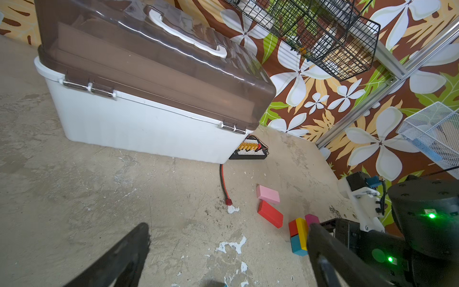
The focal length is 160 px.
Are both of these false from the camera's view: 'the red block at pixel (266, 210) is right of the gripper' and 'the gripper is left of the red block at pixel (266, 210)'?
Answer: no
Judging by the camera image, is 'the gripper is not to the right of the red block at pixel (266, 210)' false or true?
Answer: true
